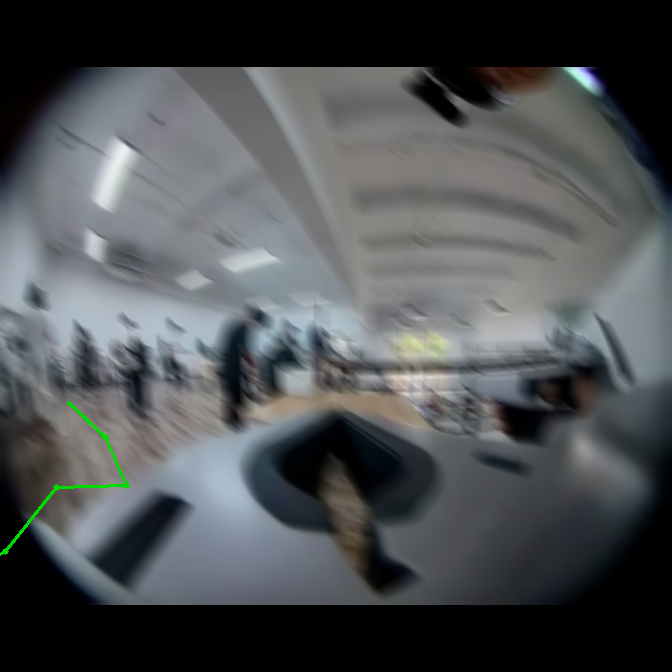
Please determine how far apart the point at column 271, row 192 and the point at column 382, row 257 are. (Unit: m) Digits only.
3.02
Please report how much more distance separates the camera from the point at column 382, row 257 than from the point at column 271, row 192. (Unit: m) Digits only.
2.03
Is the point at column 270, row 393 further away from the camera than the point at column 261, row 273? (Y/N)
N
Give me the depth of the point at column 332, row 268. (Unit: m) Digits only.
1.77
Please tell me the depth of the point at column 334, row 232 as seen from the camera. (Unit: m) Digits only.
1.15
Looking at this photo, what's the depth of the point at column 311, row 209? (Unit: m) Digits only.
0.89
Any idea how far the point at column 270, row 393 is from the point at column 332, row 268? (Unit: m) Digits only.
1.65
